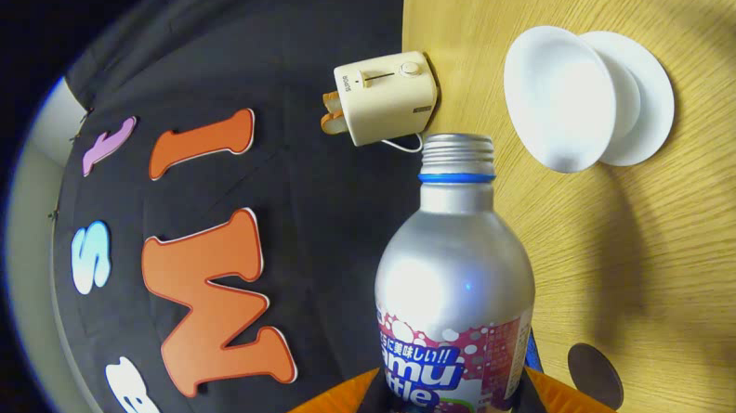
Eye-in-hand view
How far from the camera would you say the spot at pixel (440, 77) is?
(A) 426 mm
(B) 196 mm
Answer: A
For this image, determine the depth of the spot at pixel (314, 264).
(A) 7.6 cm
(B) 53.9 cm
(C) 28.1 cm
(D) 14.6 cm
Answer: B
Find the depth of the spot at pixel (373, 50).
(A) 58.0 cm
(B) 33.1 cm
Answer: A
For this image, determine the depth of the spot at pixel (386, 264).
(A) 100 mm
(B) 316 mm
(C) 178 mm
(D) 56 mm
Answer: A
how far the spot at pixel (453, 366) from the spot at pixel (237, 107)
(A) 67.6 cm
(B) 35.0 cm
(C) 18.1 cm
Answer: A
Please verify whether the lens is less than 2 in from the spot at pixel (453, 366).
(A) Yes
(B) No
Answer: B
